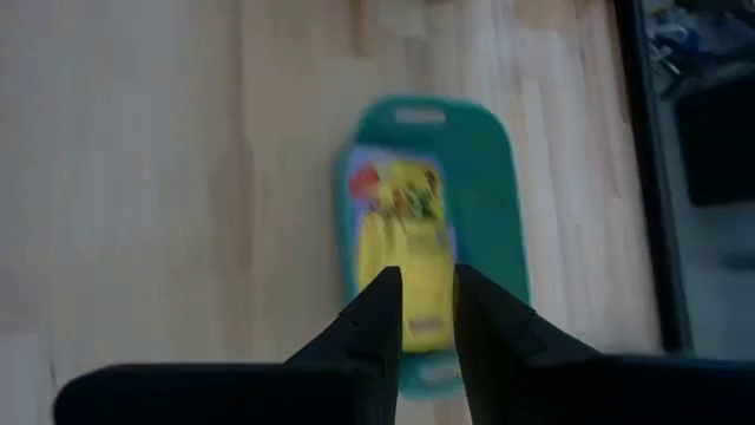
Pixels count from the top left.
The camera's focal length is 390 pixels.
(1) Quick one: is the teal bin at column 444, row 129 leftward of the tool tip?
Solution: no
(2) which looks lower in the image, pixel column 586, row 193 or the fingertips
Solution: the fingertips
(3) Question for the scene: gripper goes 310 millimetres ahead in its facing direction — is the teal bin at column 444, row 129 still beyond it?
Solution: no
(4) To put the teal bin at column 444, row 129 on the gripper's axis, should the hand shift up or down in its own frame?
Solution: up
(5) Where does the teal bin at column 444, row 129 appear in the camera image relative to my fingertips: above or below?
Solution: above
